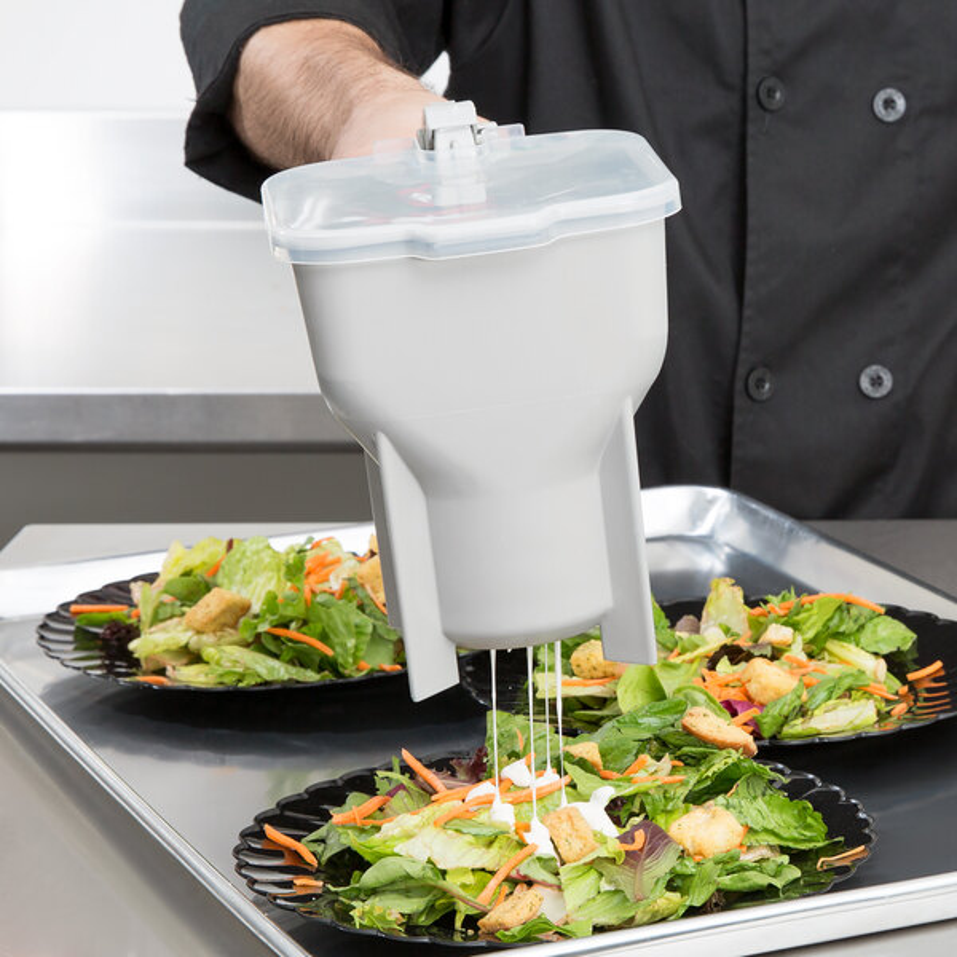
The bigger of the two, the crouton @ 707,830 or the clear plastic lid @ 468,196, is the clear plastic lid.
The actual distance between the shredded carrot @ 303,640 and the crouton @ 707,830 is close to 34.1 cm.
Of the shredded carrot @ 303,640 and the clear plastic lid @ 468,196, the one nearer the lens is the clear plastic lid.
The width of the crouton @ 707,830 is 2.2 cm.
